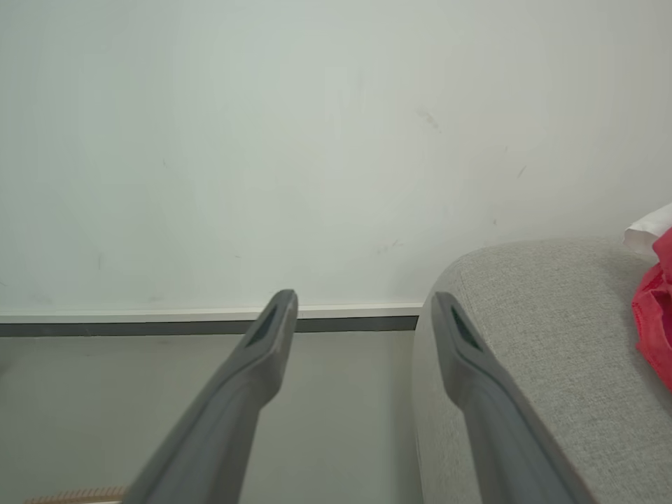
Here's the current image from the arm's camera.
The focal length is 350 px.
Prompt: quick check: the surface at [529, 141] or the surface at [135, 404] closer to cam?
Response: The surface at [529, 141] is nearer the lens.

Prompt: Guess how far the surface at [151, 114] is from the lens.
Response: The surface at [151, 114] sits about 22.4 inches away.

Prompt: For my depth test, please say which of the surface at [418, 25] and the surface at [457, 455] is the farther object.
Response: The surface at [418, 25], I'd say.

Prompt: Q: distance between the surface at [135, 404] and the surface at [418, 25]?
Response: Close to 30.9 inches.

Prompt: Depth to the surface at [571, 89], please.
Response: 19.1 inches, roughly.

Prompt: what depth is the surface at [589, 27] at
Response: 17.6 inches, roughly.

